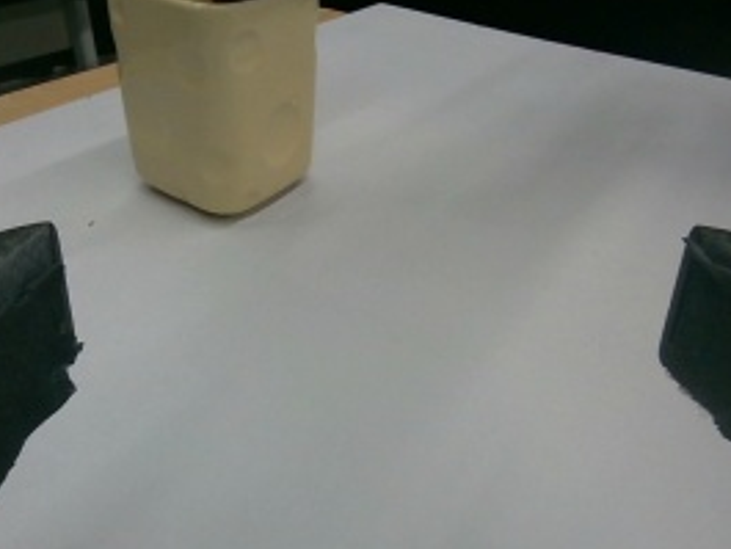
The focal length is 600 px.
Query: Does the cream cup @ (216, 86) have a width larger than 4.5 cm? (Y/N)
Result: Y
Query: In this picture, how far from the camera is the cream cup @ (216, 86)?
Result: 269 mm
